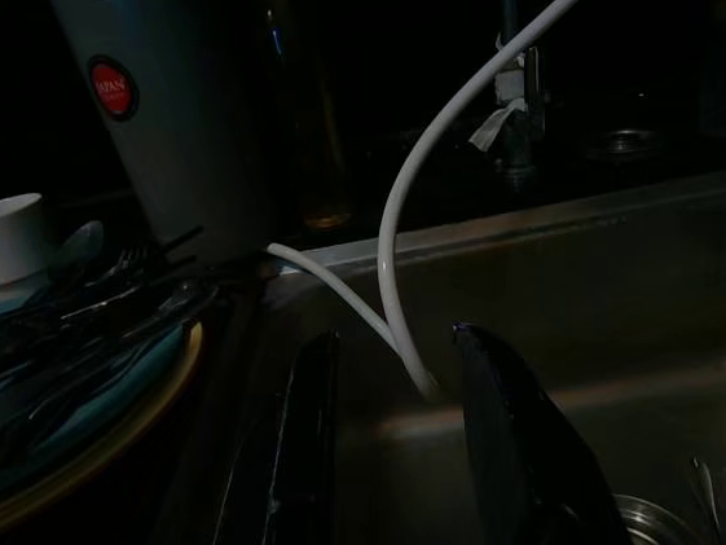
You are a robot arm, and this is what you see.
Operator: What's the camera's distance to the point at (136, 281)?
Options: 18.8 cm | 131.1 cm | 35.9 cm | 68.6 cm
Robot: 35.9 cm
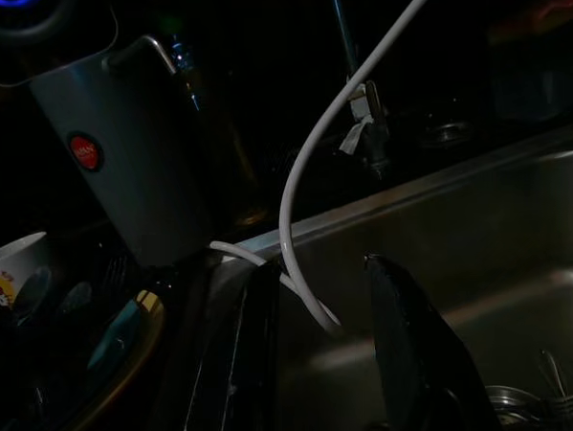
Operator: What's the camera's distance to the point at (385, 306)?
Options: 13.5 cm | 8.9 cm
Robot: 8.9 cm
